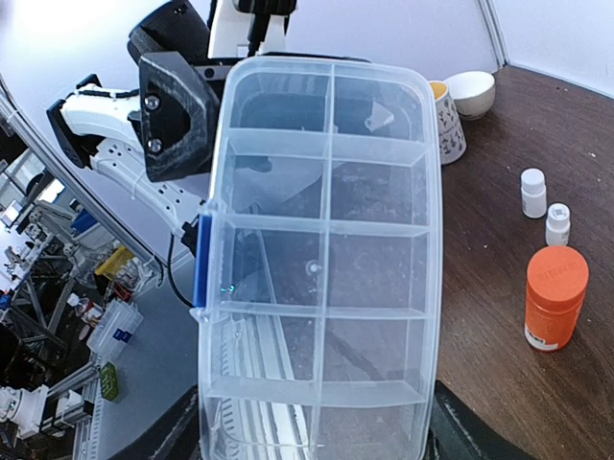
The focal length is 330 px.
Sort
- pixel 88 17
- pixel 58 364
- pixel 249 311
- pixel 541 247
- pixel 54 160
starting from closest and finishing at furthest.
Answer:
pixel 249 311 < pixel 541 247 < pixel 88 17 < pixel 54 160 < pixel 58 364

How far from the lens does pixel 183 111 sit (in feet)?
0.457

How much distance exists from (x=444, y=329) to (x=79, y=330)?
367.7 centimetres

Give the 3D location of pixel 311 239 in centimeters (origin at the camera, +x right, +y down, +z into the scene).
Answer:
(0.0, 0.3, 8.5)

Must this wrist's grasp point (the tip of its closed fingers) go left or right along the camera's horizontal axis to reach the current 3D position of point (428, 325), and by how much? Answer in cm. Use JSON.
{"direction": "right", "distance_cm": 3.0}

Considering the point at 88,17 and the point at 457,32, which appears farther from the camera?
the point at 457,32

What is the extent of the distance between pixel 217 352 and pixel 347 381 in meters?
0.036

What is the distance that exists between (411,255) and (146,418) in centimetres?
56.4

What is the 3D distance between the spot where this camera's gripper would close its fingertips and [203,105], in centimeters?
10.5

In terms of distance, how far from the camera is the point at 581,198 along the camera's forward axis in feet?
1.054

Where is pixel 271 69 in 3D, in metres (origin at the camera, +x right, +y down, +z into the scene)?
(-0.011, -0.045, 0.085)

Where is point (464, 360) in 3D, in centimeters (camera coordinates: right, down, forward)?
(15.7, 13.7, 28.9)

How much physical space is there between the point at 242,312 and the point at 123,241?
0.743 m

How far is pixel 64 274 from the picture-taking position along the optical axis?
11.034 ft

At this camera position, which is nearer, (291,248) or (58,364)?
(291,248)

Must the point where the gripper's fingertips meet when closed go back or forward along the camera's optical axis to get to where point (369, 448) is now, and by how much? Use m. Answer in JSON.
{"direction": "back", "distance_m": 0.017}

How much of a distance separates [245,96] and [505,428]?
1.060ft

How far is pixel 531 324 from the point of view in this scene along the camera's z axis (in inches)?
9.24

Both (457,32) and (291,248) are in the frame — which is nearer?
(291,248)

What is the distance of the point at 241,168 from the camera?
0.090 m

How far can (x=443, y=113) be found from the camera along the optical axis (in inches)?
17.23

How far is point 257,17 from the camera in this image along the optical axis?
6.41 inches

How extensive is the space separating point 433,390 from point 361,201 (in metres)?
0.056

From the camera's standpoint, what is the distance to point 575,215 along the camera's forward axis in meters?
0.315

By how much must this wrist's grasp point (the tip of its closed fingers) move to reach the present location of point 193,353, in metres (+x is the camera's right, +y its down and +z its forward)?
(-0.200, 0.156, 0.403)

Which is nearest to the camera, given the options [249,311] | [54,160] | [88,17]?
[249,311]

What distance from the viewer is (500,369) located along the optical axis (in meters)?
0.261
